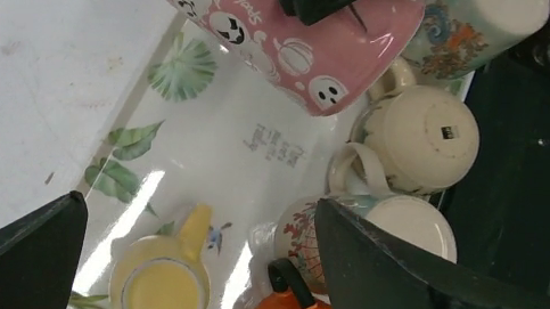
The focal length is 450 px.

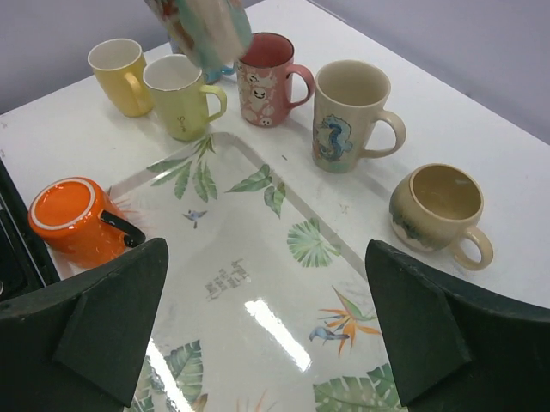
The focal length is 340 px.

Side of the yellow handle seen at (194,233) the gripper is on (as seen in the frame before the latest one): right
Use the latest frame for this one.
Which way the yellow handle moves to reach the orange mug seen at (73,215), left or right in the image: left.
